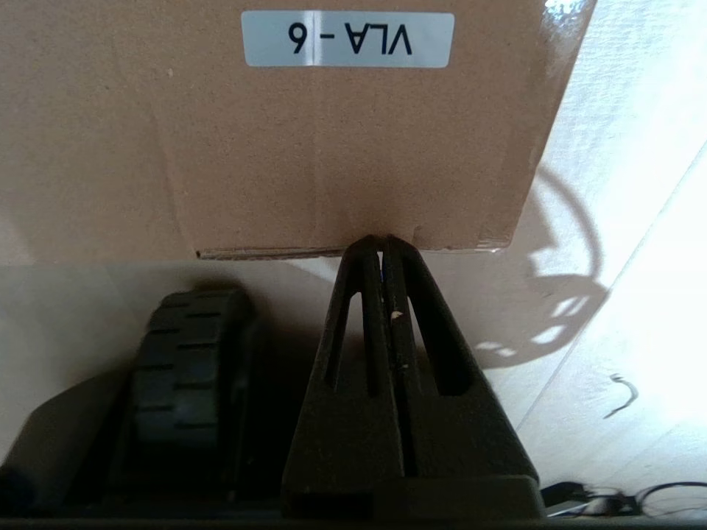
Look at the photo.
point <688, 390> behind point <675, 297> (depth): 12.5 centimetres
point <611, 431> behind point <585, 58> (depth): 36.1 centimetres
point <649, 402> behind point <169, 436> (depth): 25.2 centimetres
